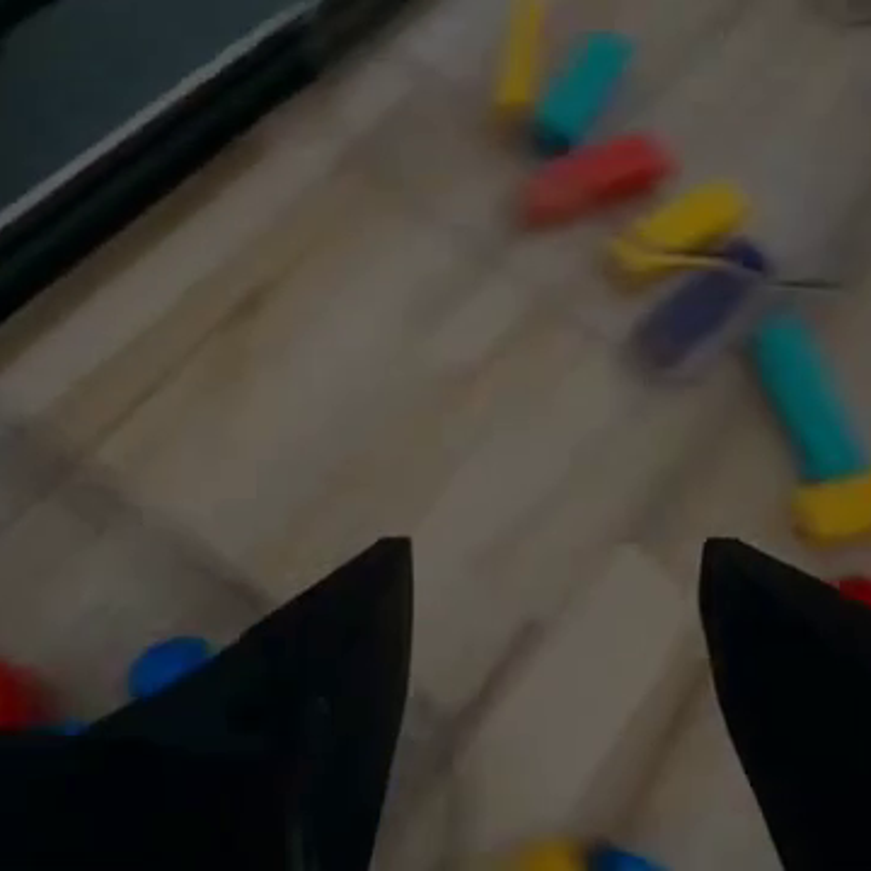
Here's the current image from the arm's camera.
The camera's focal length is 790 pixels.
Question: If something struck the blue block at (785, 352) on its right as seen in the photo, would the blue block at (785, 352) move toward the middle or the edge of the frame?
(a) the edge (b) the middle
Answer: b

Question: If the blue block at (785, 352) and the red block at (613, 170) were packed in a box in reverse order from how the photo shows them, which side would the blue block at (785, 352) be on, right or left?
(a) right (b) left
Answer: b

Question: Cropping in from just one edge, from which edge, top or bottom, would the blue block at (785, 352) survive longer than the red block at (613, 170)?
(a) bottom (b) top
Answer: b

